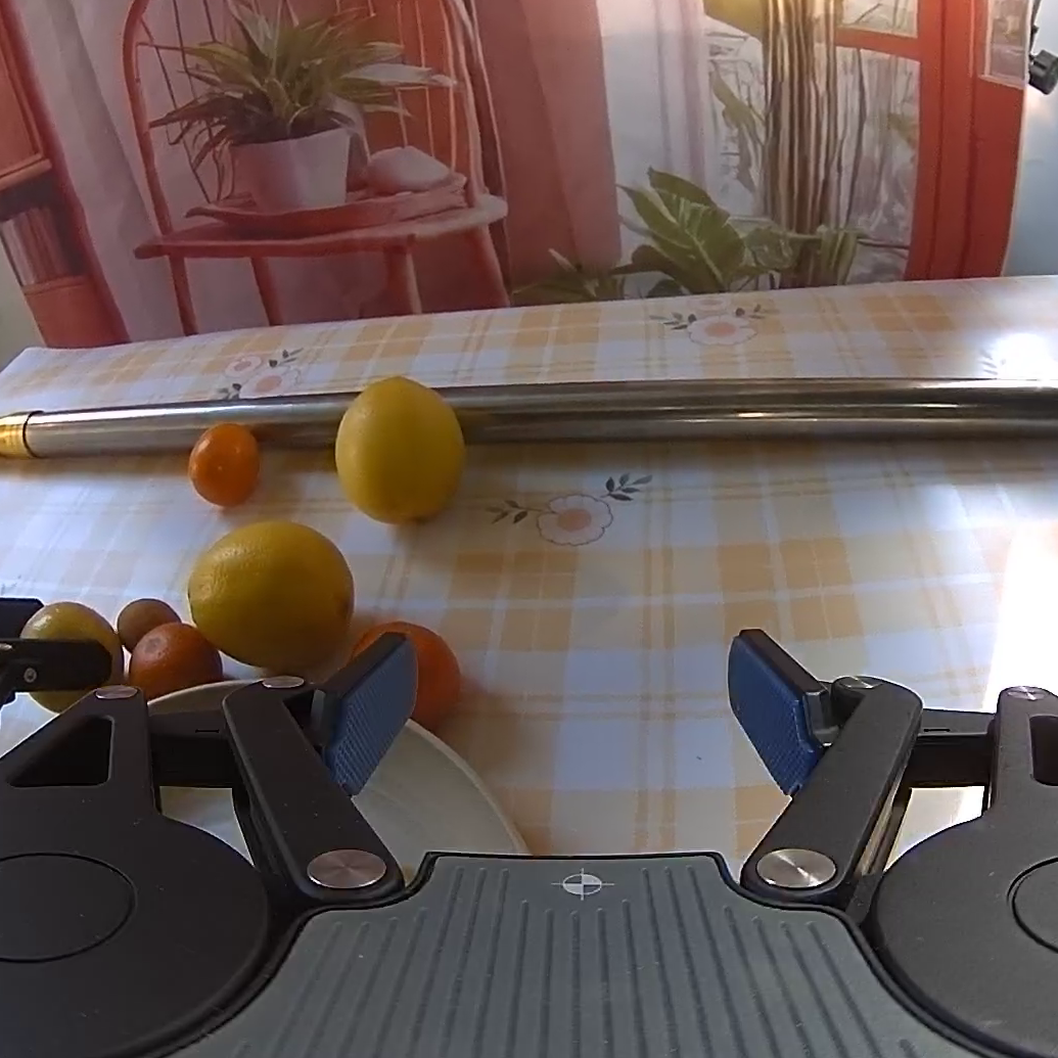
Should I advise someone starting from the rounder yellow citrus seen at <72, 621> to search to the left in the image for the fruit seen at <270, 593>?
No
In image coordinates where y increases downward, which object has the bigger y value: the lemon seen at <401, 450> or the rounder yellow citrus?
The rounder yellow citrus
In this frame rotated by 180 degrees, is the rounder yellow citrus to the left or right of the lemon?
Right
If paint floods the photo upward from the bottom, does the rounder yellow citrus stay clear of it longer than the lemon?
No
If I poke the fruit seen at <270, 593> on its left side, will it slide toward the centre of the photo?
Yes
